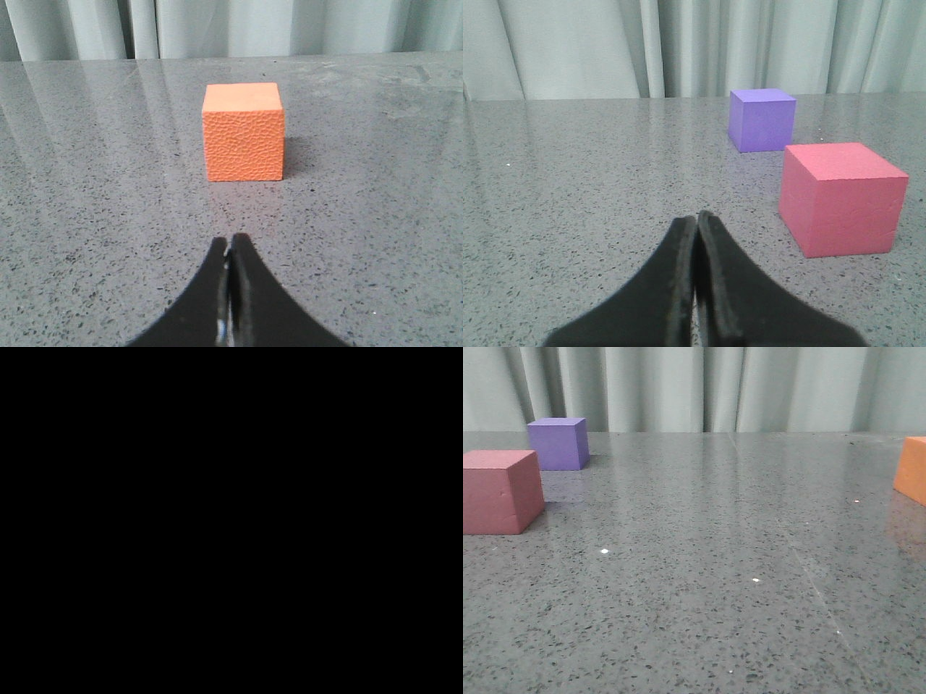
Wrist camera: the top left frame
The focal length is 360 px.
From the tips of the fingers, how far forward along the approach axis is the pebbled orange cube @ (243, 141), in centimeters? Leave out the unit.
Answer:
15.4
